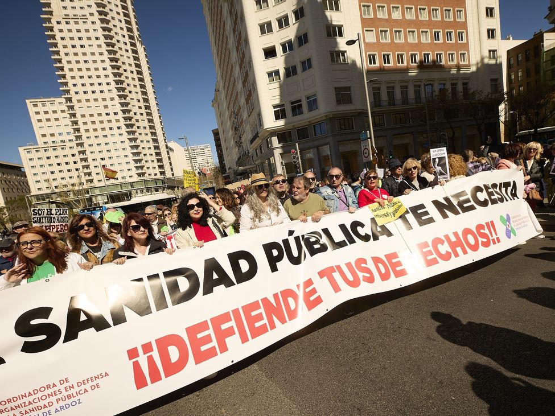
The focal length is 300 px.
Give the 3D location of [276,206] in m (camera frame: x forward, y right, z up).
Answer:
(4.70, 0.00, 0.02)

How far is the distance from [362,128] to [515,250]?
1262 inches

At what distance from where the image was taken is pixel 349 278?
12.0 ft

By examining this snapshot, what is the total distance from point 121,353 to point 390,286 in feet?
9.77

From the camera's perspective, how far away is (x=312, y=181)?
840 centimetres

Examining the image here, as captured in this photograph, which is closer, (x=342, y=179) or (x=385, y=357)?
(x=385, y=357)

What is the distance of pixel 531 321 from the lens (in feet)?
9.38

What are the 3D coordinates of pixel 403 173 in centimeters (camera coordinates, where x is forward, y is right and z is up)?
(538, 236, 64)

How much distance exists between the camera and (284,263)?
3.55 meters

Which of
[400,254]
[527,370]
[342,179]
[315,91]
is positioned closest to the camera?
[527,370]

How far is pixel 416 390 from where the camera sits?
2.35 m

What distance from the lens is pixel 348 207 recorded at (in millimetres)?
6111

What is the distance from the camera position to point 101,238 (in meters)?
4.80

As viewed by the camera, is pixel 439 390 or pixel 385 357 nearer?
pixel 439 390

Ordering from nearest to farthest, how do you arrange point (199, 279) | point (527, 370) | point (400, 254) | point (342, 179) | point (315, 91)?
point (527, 370) → point (199, 279) → point (400, 254) → point (342, 179) → point (315, 91)

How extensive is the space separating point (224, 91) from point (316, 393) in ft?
268

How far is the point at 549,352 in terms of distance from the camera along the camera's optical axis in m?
2.40

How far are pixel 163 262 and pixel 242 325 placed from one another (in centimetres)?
104

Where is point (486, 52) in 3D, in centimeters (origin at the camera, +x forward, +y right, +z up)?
(3648, 2724, 2021)

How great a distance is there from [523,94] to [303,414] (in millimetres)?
39984

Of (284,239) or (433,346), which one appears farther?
(284,239)

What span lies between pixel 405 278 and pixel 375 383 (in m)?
1.64

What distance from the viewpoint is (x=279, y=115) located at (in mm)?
37055
